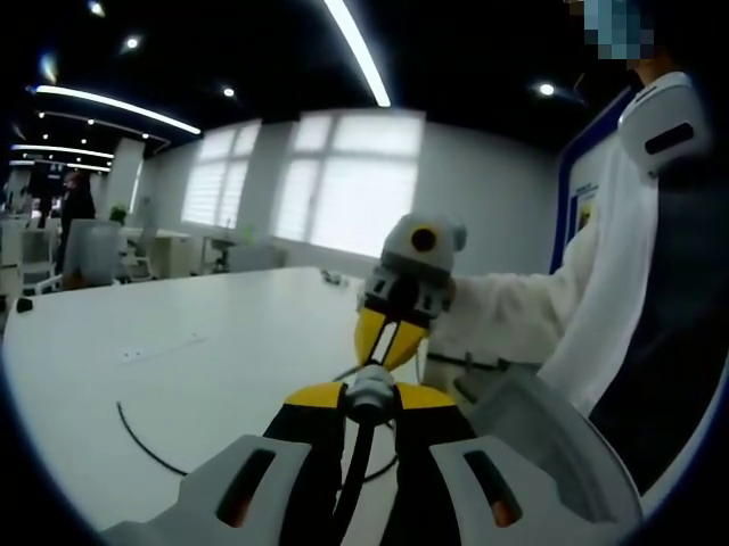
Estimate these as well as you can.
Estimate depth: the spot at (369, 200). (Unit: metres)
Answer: 2.44 meters
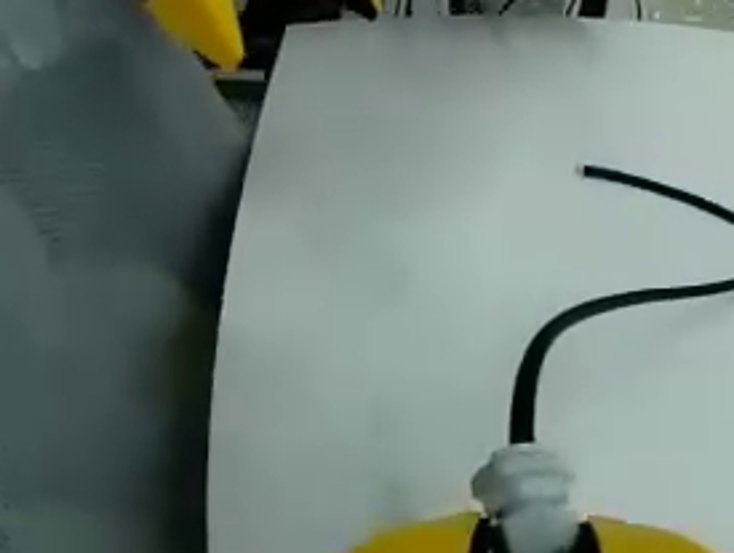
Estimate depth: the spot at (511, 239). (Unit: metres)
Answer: 0.31 meters
